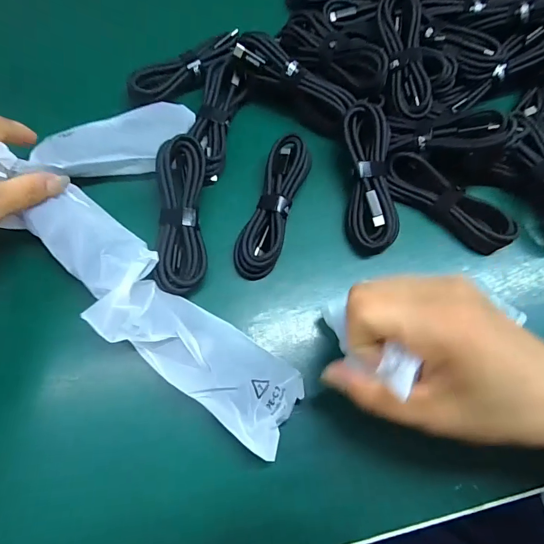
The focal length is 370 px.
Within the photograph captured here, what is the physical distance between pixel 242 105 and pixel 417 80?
5.63 inches

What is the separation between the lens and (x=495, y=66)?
0.302m

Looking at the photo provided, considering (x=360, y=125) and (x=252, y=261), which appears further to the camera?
(x=360, y=125)

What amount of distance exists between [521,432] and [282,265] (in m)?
0.177

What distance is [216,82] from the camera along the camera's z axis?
0.305 metres

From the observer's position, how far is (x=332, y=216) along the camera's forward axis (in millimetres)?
297

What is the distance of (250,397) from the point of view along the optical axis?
217 mm

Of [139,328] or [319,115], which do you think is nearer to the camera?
[139,328]

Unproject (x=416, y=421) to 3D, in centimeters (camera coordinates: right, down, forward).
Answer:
(6.7, 7.0, 17.4)

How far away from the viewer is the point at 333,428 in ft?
0.806

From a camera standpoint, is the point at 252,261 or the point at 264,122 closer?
the point at 252,261

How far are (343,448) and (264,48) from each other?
29.7cm

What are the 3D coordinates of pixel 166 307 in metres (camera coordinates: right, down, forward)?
(-0.068, 0.023, 0.242)

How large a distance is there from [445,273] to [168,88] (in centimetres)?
27.0

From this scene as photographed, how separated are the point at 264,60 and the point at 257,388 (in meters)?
0.247

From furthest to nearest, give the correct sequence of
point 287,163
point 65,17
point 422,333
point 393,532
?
point 65,17 > point 287,163 > point 393,532 > point 422,333

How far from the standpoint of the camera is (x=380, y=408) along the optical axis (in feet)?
0.594

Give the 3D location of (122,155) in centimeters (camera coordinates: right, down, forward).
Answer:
(-11.3, -8.8, 28.3)

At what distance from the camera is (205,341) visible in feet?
0.753

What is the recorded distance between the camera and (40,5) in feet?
1.754

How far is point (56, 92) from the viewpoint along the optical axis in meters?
0.564

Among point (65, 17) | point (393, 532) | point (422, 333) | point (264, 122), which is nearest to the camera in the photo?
point (422, 333)

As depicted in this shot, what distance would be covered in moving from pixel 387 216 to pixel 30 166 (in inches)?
10.20
